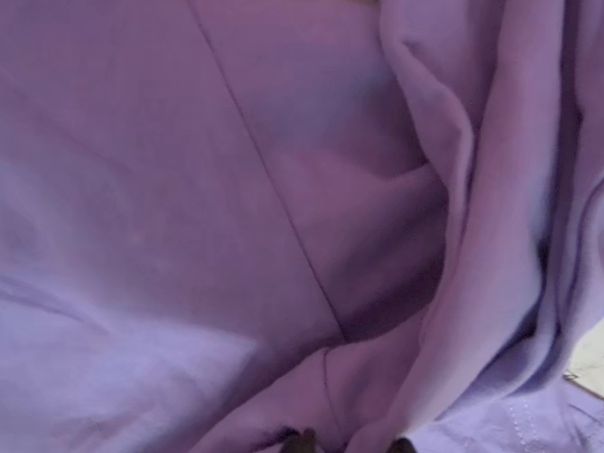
What's the distance to the spot at pixel (124, 288) from the camera position?
114 millimeters

How far is it from the spot at pixel (358, 14) over to the spot at pixel (124, 288)?
94 millimeters

Need the farther of the spot at pixel (358, 14) and the spot at pixel (53, 382) from the camera.
the spot at pixel (53, 382)

